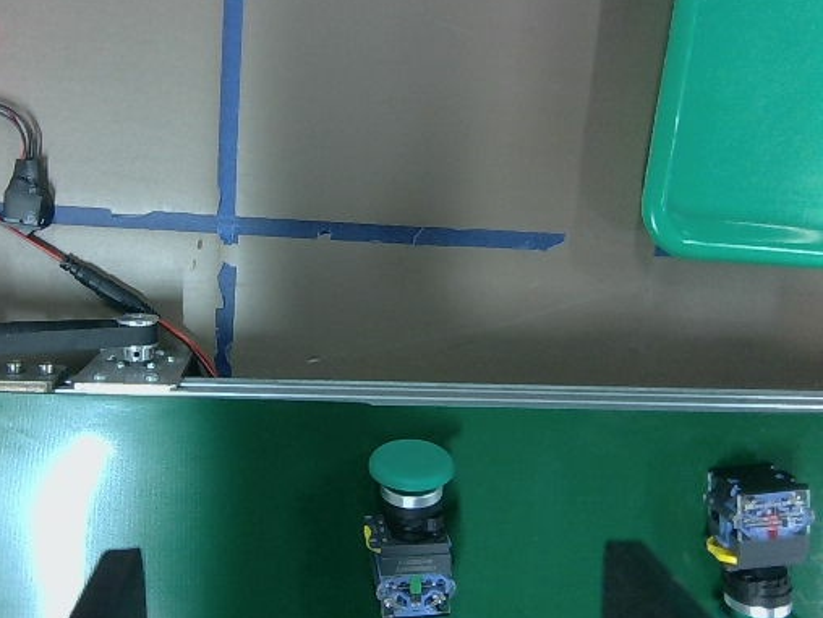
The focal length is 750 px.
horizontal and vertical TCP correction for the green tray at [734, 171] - 21.8 cm right and 9.4 cm up.
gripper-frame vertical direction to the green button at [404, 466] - Down.
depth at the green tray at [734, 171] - 40.9 cm.
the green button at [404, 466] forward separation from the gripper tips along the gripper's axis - 17.7 cm.
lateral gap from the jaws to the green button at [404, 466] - 2.9 cm right.
